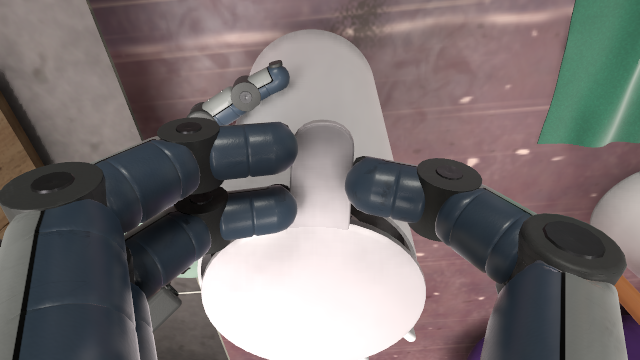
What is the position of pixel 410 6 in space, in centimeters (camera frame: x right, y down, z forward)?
(8.3, -15.8, 32.6)

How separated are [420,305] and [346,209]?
0.208ft

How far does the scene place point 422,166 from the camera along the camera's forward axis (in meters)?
0.106

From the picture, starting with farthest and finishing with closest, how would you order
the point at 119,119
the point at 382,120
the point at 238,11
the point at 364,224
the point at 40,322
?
the point at 119,119 > the point at 238,11 > the point at 382,120 > the point at 364,224 > the point at 40,322

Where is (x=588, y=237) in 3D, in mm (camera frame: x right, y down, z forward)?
(59, 13, 79)

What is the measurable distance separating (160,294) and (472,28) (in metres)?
0.341

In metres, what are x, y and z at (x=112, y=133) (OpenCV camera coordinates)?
(-0.669, -0.150, 1.151)

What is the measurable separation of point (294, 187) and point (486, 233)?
2.38 inches

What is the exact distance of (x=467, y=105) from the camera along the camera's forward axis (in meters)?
0.378

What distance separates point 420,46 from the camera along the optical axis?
0.345 m

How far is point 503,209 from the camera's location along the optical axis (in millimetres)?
88

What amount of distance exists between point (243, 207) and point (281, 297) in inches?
2.33

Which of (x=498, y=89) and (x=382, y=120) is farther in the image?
(x=498, y=89)

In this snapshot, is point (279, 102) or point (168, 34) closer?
point (279, 102)

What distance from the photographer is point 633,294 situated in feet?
1.237

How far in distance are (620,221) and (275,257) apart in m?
0.464

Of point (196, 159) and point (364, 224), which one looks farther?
point (364, 224)

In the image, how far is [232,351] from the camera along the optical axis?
613 mm

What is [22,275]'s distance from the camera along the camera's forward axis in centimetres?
5.1

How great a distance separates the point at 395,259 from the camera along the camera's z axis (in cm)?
14.0

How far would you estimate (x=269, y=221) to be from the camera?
0.111m

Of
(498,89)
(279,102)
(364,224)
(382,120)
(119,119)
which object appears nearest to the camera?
(364,224)

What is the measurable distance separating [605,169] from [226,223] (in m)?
0.485
